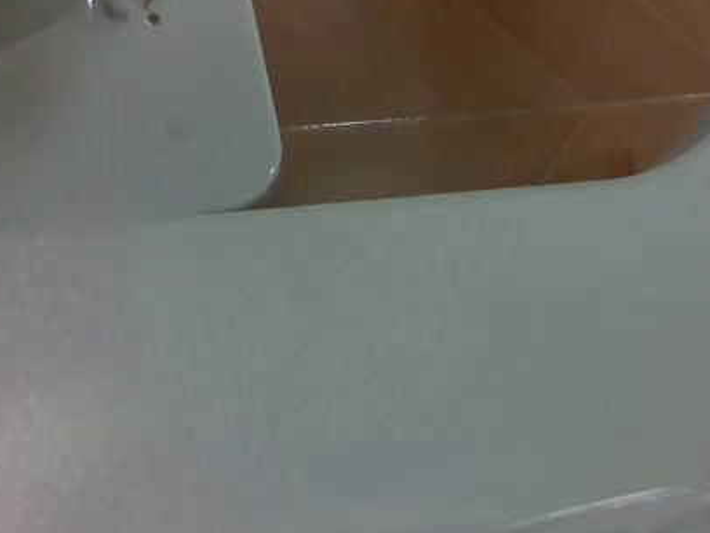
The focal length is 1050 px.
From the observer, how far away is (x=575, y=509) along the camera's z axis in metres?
0.192

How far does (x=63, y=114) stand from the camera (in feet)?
1.731

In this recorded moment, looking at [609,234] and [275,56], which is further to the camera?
[275,56]

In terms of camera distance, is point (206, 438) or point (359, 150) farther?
point (359, 150)

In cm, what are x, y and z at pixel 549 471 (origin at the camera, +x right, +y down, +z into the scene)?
(3.6, 3.8, 19.1)

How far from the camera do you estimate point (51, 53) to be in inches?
20.88

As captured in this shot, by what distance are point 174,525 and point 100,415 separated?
0.84 inches

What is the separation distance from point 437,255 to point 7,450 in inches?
3.06

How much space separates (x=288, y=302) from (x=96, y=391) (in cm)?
3.4

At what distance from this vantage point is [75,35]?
1.755 ft

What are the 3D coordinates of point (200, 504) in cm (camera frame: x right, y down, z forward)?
(-2.5, 3.9, 17.3)

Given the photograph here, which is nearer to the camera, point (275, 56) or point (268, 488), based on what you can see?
point (268, 488)

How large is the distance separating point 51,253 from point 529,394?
0.283ft

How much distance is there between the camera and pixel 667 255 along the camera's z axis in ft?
0.665

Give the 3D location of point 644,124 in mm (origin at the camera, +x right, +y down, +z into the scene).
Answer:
(231, -113, 833)

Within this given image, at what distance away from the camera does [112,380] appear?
0.562 feet

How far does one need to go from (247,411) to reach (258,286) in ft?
0.069

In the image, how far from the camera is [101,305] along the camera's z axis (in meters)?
0.172

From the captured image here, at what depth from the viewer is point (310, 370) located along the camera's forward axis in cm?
18.1

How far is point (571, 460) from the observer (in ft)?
0.633
